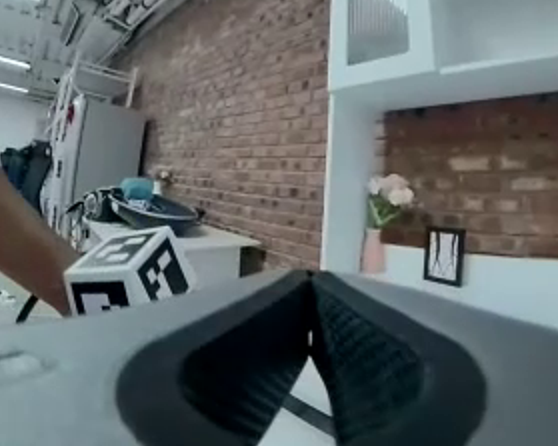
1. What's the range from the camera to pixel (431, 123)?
0.862 metres.
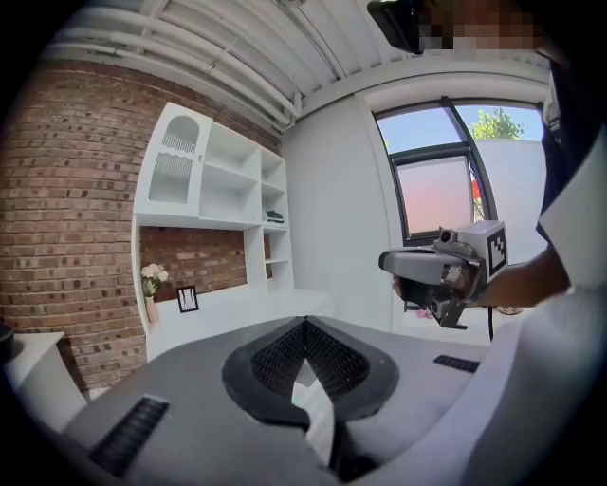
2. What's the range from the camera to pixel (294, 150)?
1.593 metres.
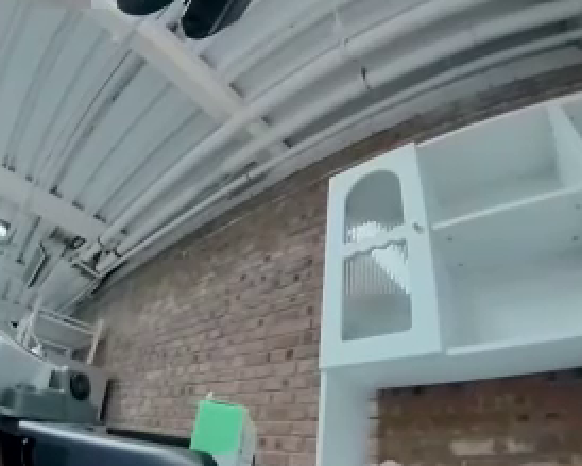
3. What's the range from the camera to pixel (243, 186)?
2.177 metres.
